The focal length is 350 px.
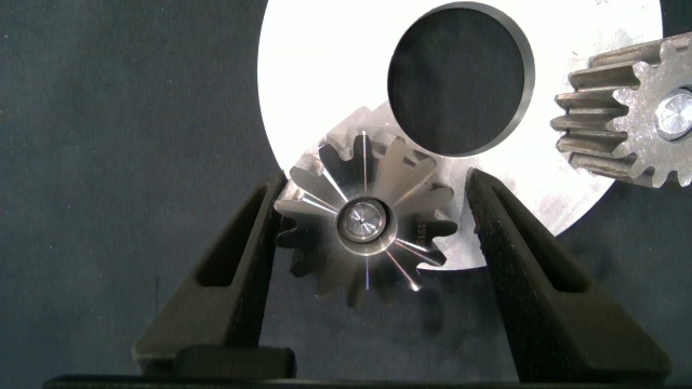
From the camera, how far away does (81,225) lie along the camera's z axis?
0.133 metres

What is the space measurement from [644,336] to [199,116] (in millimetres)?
135

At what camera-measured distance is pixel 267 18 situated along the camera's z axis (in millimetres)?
112

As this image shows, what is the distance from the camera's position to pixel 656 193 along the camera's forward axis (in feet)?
0.445

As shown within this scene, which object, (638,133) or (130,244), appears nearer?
(638,133)

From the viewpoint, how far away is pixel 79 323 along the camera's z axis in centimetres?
14.3

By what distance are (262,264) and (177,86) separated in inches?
2.89

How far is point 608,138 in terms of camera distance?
10.8 cm

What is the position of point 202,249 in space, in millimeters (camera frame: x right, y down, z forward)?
(-56, 21, 137)

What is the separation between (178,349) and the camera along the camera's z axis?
0.208ft

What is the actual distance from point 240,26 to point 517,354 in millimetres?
128

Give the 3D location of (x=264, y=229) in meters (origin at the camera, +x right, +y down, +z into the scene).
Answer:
(-0.022, 0.009, 0.094)

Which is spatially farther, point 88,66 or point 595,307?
point 88,66

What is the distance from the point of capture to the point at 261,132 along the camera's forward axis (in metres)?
0.126

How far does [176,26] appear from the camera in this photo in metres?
0.117

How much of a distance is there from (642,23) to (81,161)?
0.200m

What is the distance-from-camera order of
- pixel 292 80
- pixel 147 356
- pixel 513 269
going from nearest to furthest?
pixel 147 356 → pixel 513 269 → pixel 292 80
